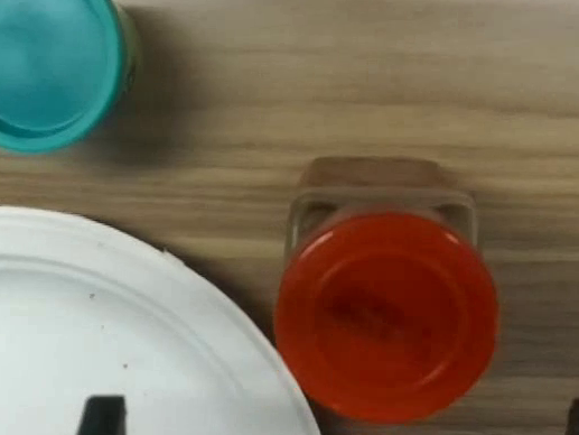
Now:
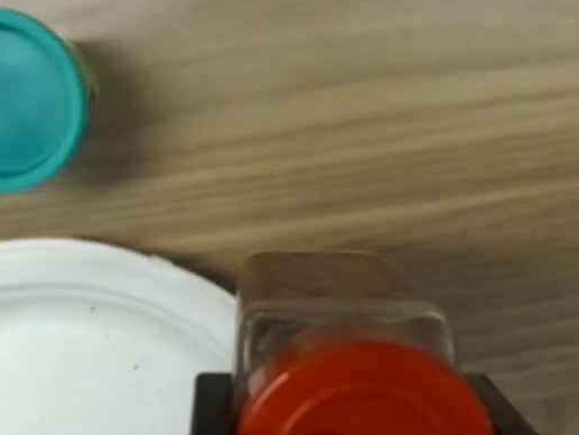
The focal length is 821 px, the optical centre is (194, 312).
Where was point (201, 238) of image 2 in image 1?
[218, 242]
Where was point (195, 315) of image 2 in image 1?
[196, 322]
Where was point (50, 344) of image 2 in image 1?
[41, 324]
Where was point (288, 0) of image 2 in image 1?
[360, 6]
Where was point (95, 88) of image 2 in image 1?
[138, 60]
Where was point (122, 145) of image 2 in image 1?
[156, 128]
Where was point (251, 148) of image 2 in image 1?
[291, 156]
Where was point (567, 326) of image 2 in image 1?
out of view
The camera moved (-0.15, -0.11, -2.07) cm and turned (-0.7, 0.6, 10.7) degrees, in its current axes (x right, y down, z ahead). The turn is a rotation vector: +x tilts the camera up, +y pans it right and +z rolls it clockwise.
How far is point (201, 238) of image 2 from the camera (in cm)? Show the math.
In image 1: (218, 242)
Lens distortion: small
With the camera's turn undone = (218, 242) rotated by (0.7, -0.6, -10.7) degrees = (195, 230)
Parallax in y = 230 - 238 = -8 px, too small to triangulate
Depth by eye ≈ 29.2 cm
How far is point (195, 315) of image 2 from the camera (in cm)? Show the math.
In image 1: (196, 322)
Lens distortion: small
With the camera's turn undone = (196, 322) rotated by (0.7, -0.6, -10.7) degrees = (188, 312)
Parallax in x = 188 - 195 = -7 px, too small to triangulate
Depth by eye ≈ 28.1 cm
